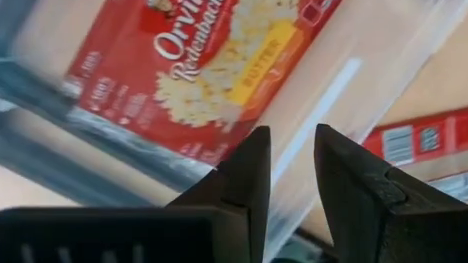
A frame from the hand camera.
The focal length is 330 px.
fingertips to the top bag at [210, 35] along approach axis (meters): 0.071
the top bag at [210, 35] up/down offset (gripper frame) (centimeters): 2.4 up
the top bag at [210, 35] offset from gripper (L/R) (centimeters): 3.8 to the left
